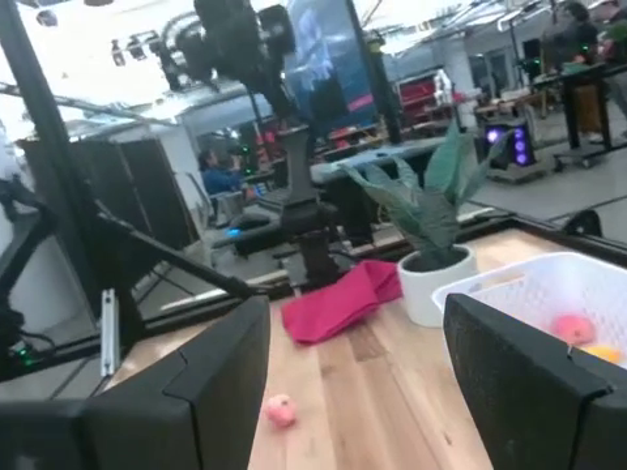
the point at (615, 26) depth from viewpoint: 4.20 meters
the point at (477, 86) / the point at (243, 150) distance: 2.87 meters
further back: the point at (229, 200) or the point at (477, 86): the point at (477, 86)
